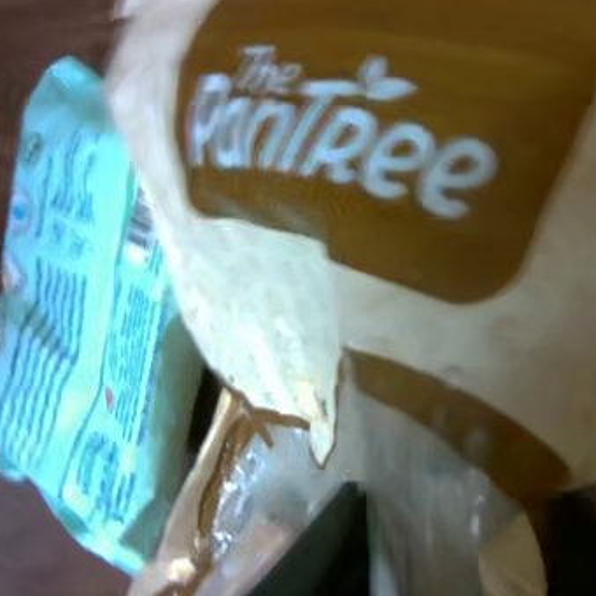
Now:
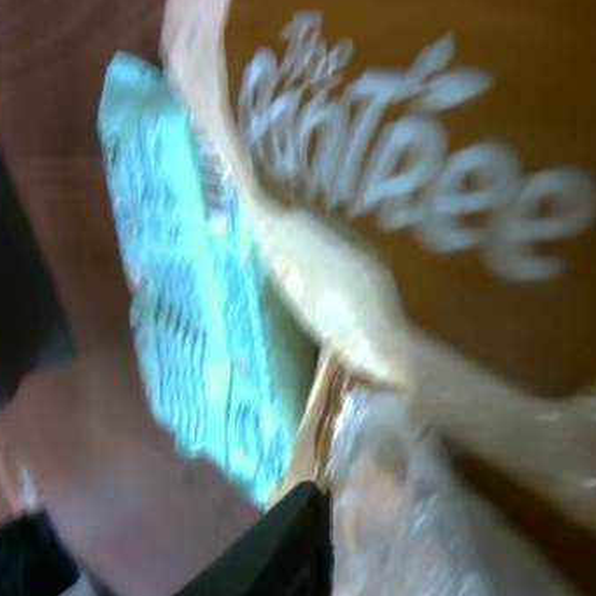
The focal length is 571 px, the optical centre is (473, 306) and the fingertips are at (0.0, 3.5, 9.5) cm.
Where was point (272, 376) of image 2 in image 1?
[147, 418]
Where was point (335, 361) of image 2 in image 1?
[234, 413]
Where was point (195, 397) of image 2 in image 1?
[41, 418]
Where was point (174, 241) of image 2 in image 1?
[75, 255]
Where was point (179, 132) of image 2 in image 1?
[119, 159]
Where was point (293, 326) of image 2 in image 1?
[188, 374]
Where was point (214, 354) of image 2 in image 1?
[81, 380]
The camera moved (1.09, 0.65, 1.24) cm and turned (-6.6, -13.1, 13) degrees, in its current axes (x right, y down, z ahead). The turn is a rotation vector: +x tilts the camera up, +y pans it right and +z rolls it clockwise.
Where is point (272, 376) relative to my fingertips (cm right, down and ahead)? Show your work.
Same point in image 1: (147, 418)
Lens distortion: small
With the camera's turn undone = (147, 418) rotated by (6.6, 13.1, -13) degrees = (328, 393)
Parallax in x = 328 − 272 = 56 px
Pixels from centre = 328 − 473 = -145 px
Depth = (focal length × move right − pixels from centre × move ahead) ÷ parallax = (571 × 1.09 − (-145) × 1.24) ÷ 56 = (622.39 − (-179.8)) ÷ 56 = 802.19 ÷ 56 = 14.3 cm
Right of the camera = (x − centre x) × depth ÷ focal length = (272 − 473) × 14.3 ÷ 571 = -5.0 cm
Down from the camera = (y − centre y) × depth ÷ focal length = (376 − 306) × 14.3 ÷ 571 = 1.8 cm
From the fingertips = (right, down, depth) − fingertips = (-5.0, 1.8, 14.3) − (0.0, 3.5, 9.5) = (-5.0, -1.7, 4.8) cm
Between the fingers? no
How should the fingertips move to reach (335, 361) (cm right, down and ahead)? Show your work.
Same point in image 1: (234, 413)
Lens distortion: small
With the camera's turn undone = (234, 413) rotated by (6.6, 13.1, -13) degrees = (398, 375)
Parallax in x = 398 − 335 = 63 px
Pixels from centre = 398 − 473 = -75 px
Depth = (focal length × move right − pixels from centre × move ahead) ÷ parallax = (571 × 1.09 − (-75) × 1.24) ÷ 63 = (622.39 − (-93)) ÷ 63 = 715.39 ÷ 63 = 11.4 cm
Right of the camera = (x − centre x) × depth ÷ focal length = (335 − 473) × 11.4 ÷ 571 = -2.8 cm
Down from the camera = (y − centre y) × depth ÷ focal length = (361 − 306) × 11.4 ÷ 571 = 1.1 cm
From the fingertips = (right, down, depth) − fingertips = (-2.8, 1.1, 11.4) − (0.0, 3.5, 9.5) = (-2.8, -2.4, 1.9) cm
Between the fingers? no
